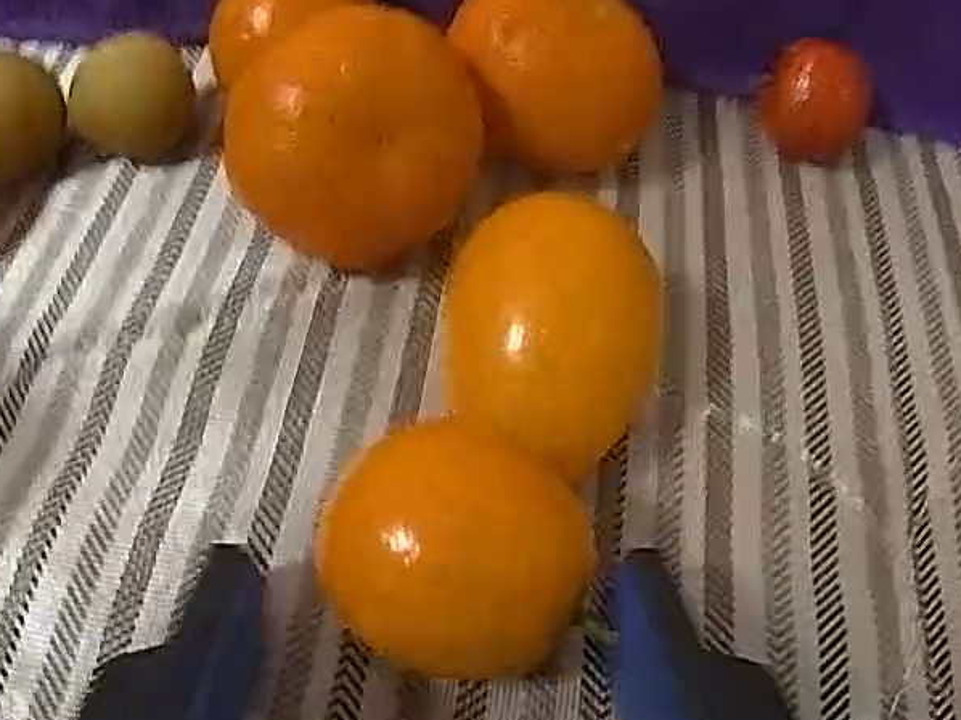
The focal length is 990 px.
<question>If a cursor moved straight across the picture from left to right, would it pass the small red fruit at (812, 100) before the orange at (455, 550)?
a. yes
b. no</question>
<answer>b</answer>
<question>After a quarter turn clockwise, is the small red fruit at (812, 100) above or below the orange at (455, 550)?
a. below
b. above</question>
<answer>a</answer>
